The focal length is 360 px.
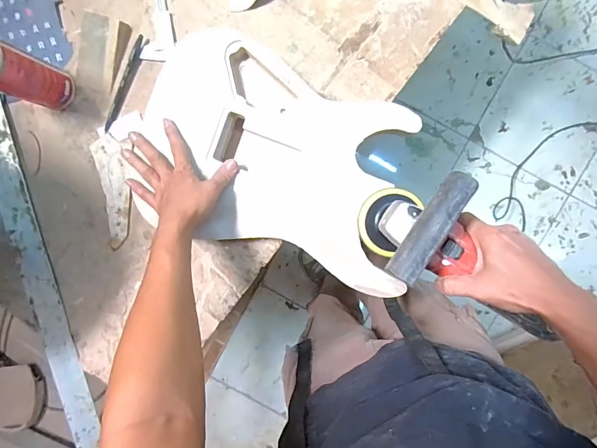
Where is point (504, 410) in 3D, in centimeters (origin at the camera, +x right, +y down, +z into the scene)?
(19.6, 17.8, 34.3)

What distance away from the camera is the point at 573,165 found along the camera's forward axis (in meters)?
1.191

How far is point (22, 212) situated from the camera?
1.862ft

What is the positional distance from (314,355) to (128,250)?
343 millimetres

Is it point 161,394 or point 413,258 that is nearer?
point 161,394

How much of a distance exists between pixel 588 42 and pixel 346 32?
1.087m

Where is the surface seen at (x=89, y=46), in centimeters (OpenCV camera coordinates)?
(-32.5, -27.5, 55.8)

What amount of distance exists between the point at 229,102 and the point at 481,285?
0.402 meters

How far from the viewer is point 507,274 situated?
0.379m

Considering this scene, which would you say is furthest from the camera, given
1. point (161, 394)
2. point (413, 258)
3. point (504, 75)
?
point (504, 75)

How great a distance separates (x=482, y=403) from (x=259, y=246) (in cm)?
35.9

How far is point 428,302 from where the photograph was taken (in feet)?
2.153

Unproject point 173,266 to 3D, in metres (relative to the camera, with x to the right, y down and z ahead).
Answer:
(-0.132, 0.045, 0.382)

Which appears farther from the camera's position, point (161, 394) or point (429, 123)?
point (429, 123)

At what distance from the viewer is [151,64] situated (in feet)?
1.849

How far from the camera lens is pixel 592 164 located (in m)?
1.185

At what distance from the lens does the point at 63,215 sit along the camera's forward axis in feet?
1.888

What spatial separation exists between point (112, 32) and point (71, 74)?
9.5 centimetres

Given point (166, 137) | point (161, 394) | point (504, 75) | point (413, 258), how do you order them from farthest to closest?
point (504, 75), point (166, 137), point (413, 258), point (161, 394)

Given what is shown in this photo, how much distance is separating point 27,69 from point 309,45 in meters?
0.390

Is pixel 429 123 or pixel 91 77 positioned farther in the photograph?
pixel 429 123

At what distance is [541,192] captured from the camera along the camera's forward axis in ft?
3.949

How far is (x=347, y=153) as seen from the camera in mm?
517
